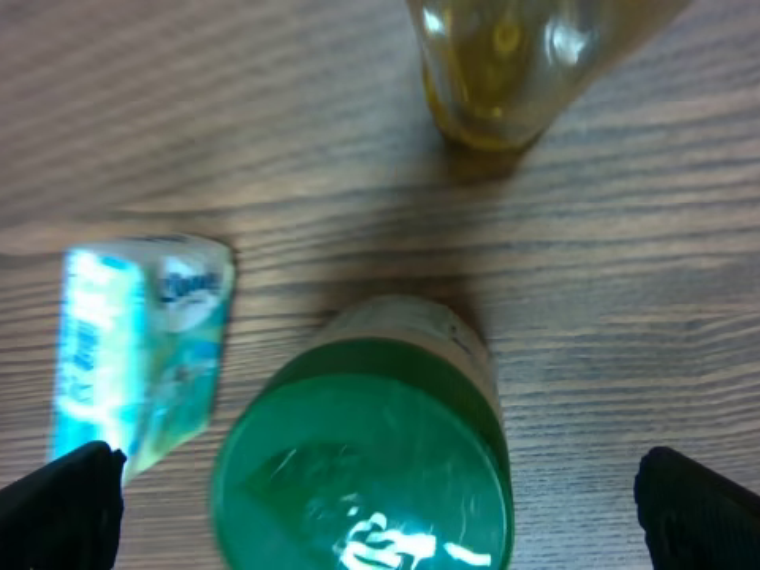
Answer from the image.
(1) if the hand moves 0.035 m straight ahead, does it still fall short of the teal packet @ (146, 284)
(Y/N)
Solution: Y
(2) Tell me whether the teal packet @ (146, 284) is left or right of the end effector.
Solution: left
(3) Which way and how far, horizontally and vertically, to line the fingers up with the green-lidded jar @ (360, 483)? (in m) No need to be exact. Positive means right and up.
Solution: [-0.01, -0.01]
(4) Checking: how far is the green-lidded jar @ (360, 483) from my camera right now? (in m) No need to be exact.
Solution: 0.11
